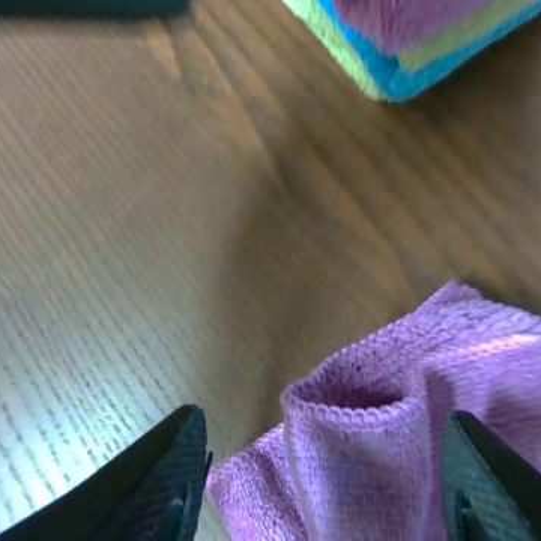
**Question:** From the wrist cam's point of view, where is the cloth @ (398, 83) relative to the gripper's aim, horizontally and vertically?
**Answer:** Correction is 2.9cm right and 5.8cm up.

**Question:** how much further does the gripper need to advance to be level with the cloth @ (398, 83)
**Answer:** Still 13.4cm.

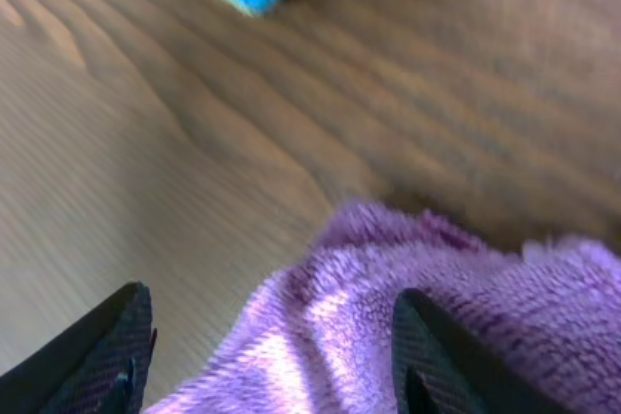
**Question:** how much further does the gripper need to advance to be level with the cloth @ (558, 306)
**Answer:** Still 0.7cm.

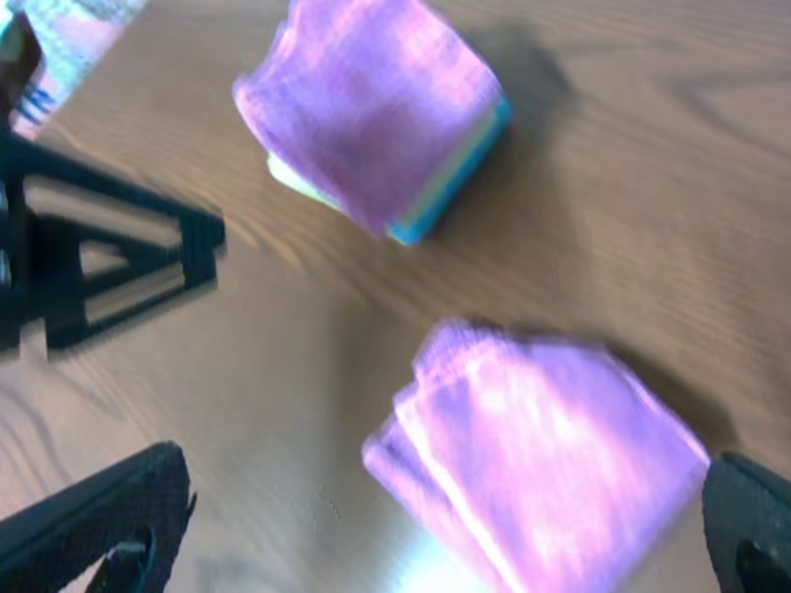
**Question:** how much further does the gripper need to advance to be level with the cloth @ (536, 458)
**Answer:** Still 15.0cm.

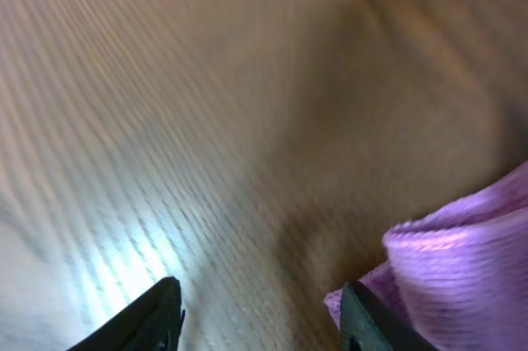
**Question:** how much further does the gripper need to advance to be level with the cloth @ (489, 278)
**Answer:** Still 2.2cm.

